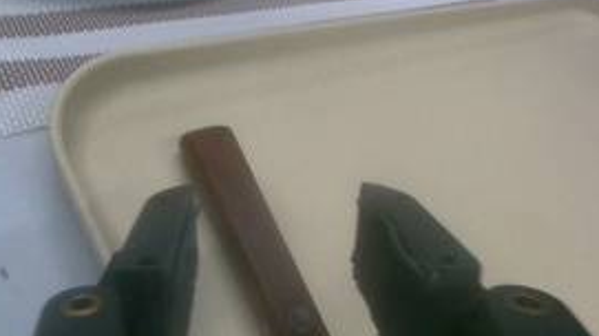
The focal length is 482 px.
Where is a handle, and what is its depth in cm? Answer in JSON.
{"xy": [260, 251], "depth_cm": 12.7}
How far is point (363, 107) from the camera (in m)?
0.188
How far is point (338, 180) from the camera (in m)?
0.162
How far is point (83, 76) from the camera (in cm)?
13.7
